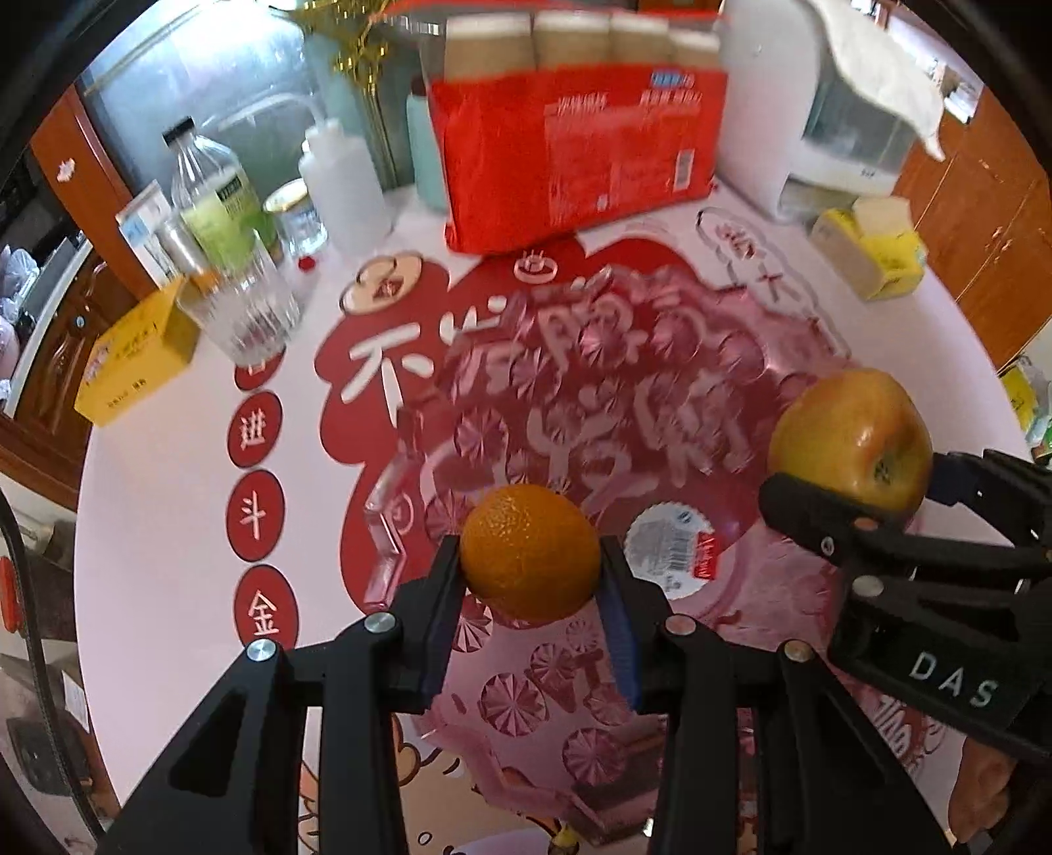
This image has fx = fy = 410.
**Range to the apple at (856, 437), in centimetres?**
9.1 centimetres.

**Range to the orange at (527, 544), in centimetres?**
9.7 centimetres.

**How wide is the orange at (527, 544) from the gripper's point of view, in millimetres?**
39 millimetres.

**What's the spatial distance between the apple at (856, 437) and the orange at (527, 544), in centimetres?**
10.2 centimetres.

